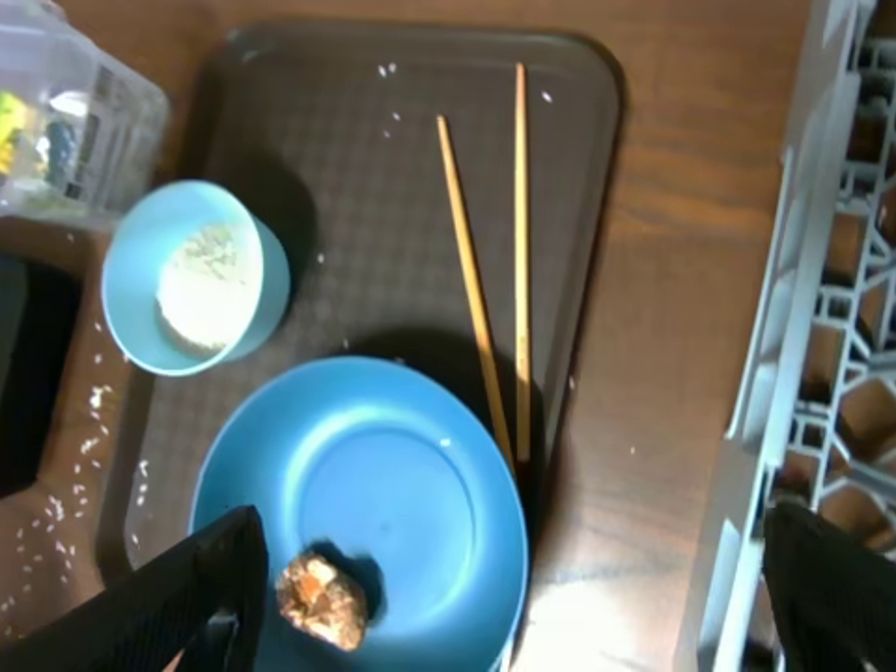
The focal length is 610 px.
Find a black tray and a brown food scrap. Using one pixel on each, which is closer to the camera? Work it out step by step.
Black tray: at (325, 94), depth ≈ 40.8 cm
Brown food scrap: at (322, 596), depth ≈ 35.1 cm
Depths: 35.1 < 40.8
Closer: brown food scrap
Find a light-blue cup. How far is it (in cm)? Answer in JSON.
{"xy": [187, 206], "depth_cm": 39.3}
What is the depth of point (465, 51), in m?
0.385
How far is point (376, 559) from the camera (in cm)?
36.7
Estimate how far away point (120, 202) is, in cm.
41.6
